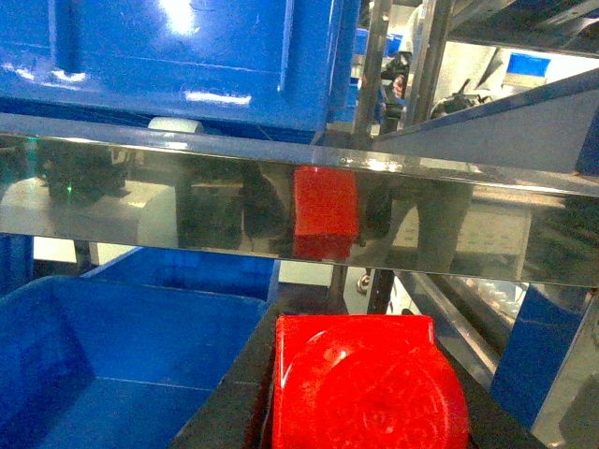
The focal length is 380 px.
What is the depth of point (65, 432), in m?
0.48
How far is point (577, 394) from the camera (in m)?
0.17
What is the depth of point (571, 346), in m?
0.16
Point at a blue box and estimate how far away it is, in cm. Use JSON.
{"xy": [90, 371], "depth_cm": 57.2}
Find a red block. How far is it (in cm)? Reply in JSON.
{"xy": [367, 381], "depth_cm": 6.3}
